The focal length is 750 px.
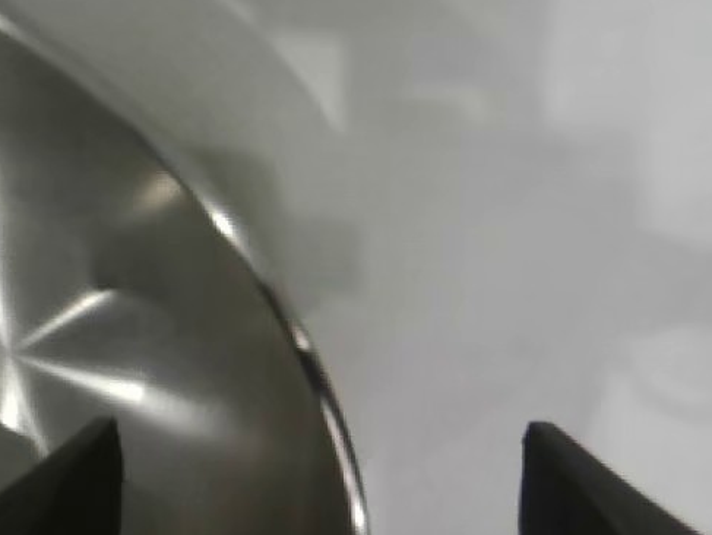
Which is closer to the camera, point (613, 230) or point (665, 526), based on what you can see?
point (665, 526)

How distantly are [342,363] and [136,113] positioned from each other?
10.1 centimetres

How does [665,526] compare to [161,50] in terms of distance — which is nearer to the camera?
[665,526]

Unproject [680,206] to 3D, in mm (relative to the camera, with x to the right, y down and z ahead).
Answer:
(92, -17, 219)

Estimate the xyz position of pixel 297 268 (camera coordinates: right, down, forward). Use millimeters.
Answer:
(-18, 0, 235)

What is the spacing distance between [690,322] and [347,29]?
0.132 metres

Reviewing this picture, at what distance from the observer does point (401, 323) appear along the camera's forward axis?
0.775 ft

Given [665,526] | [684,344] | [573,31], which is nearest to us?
[665,526]

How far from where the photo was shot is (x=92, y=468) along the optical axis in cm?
10.4

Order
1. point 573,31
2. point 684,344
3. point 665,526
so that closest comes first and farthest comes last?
1. point 665,526
2. point 573,31
3. point 684,344

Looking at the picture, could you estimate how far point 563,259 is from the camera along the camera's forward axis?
226 mm

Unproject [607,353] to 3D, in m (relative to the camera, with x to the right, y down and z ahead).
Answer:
(0.077, 0.026, 0.233)

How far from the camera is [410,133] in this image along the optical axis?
0.220 m

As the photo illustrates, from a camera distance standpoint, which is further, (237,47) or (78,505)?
(237,47)

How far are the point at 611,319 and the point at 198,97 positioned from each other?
0.462 feet

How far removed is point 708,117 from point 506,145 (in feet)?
0.177

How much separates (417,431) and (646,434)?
0.233 feet

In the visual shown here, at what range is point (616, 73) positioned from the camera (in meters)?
0.211

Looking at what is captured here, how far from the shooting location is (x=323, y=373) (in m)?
0.243

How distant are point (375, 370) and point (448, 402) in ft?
0.084

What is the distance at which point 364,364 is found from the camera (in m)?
0.241

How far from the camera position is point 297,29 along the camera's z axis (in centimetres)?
21.6

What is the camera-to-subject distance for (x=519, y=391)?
23.9cm
